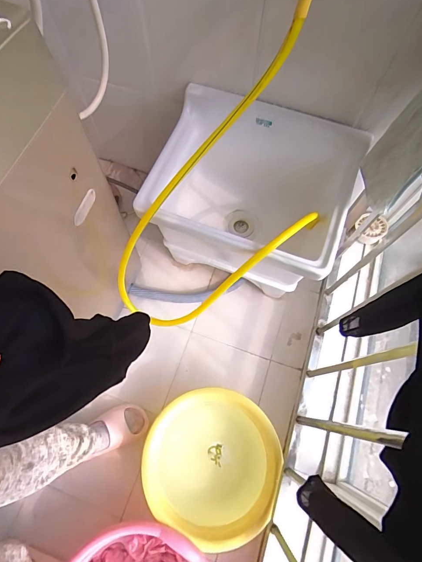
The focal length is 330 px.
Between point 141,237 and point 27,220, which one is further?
point 141,237

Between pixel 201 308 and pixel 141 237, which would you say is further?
pixel 141 237

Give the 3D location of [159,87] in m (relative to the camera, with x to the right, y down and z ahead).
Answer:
(-0.157, -0.590, 0.976)

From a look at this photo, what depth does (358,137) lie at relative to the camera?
0.88 m

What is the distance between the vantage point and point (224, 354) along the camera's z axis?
46.84 inches

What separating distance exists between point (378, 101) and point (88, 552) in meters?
1.35

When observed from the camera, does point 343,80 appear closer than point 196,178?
Yes

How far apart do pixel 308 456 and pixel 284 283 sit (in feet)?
1.66

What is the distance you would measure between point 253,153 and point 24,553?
130.0 centimetres

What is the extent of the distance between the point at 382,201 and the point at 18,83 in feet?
2.56

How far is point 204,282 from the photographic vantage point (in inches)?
51.11

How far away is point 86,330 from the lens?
519mm

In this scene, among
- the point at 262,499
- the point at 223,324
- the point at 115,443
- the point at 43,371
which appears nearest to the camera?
the point at 43,371

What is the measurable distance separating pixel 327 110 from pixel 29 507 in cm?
141.4

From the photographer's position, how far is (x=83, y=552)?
87.8 cm

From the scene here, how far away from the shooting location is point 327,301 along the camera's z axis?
1.05 meters

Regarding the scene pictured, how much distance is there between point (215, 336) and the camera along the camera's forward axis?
123.6cm

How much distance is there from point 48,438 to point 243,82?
3.493ft

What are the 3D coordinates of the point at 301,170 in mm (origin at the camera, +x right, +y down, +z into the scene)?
(276, -340, 1009)

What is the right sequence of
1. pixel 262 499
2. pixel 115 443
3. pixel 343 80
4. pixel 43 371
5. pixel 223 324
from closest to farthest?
pixel 43 371, pixel 343 80, pixel 262 499, pixel 115 443, pixel 223 324

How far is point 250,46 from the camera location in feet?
2.71

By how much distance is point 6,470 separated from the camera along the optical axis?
665 millimetres

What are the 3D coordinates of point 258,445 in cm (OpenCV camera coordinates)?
(14.5, 50.8, 106.0)
